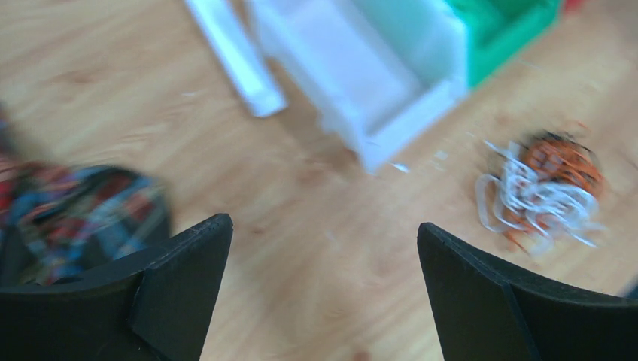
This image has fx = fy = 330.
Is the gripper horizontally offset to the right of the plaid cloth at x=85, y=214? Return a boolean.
True
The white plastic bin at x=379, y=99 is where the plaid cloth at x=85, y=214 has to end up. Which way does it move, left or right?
Right
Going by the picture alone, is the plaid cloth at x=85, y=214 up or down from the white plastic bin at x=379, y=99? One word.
Down
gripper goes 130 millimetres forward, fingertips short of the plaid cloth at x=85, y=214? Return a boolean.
False
